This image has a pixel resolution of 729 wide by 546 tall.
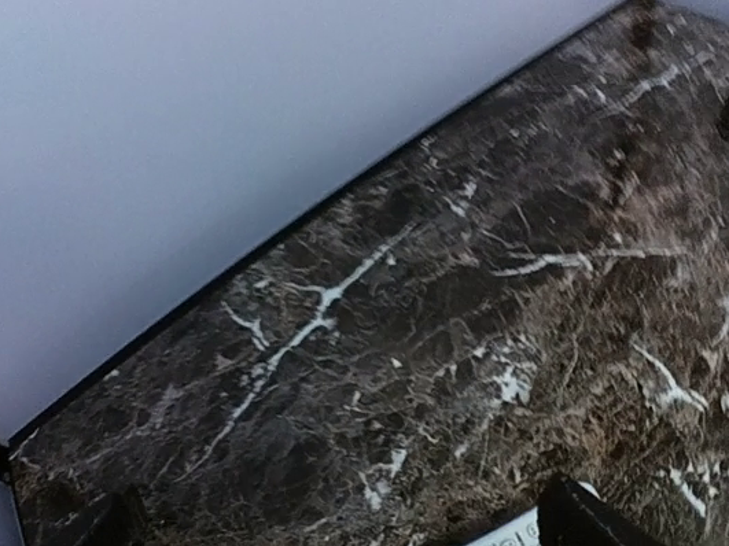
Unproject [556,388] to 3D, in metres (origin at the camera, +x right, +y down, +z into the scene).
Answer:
(0.130, 0.078, 0.294)

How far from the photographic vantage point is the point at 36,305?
13.55 inches

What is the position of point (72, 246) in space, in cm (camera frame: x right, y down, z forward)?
(-24.5, -2.2, 34.2)

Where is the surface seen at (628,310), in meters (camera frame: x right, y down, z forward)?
(0.196, 0.029, 0.313)

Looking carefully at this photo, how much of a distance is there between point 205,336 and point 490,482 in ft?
0.856

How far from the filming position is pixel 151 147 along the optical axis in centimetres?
34.6

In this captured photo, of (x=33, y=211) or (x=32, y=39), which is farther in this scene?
(x=33, y=211)

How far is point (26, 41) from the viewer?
240mm

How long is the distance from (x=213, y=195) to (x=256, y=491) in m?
0.255

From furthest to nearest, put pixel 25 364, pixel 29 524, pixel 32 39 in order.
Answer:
pixel 25 364, pixel 29 524, pixel 32 39

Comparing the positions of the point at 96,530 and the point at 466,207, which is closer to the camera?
the point at 96,530

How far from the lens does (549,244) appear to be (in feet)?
1.200

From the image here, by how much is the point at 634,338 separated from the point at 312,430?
240 millimetres

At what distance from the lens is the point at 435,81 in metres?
0.494

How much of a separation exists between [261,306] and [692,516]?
36.5 cm

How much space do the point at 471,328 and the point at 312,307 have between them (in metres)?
0.130

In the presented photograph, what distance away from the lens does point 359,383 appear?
33.3cm

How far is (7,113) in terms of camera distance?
256 mm

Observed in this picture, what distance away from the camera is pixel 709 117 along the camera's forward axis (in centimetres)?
41.0

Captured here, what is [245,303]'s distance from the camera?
1.325 ft

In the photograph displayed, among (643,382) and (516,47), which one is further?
(516,47)

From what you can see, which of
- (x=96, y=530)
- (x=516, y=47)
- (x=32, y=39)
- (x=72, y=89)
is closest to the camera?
(x=96, y=530)

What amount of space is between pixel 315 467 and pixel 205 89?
0.301m
